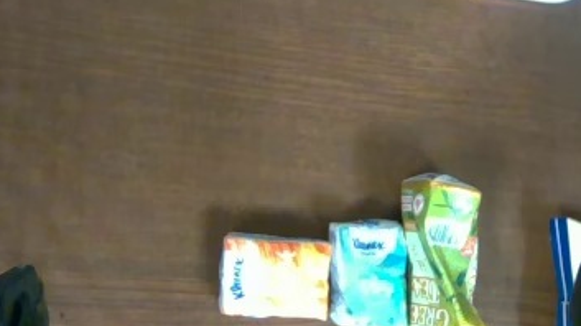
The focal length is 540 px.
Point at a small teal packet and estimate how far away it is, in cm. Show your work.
Location: (367, 267)
Opposite edges: (331, 277), (405, 277)
Apparent span = 405 - 331 = 74 px
Physical span ~ 5.1 cm
Depth = focal length * physical span / apparent span = 540 * 5.1 / 74 = 37.2 cm
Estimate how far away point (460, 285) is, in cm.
36.3
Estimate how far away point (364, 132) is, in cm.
42.3
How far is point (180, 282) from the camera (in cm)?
38.4
